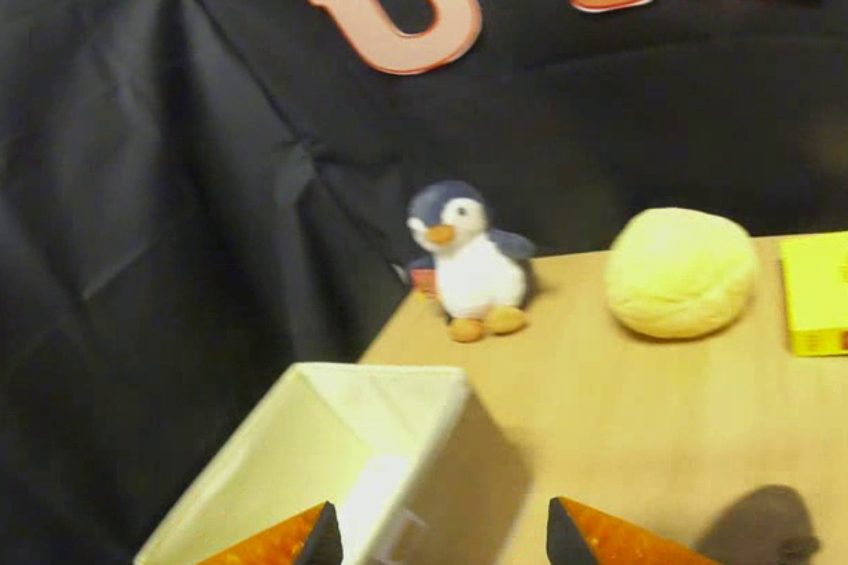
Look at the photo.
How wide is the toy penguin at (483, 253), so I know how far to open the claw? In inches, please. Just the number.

5.1

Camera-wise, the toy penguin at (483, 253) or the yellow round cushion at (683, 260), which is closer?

yellow round cushion

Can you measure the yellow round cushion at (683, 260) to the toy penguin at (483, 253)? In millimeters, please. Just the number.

257

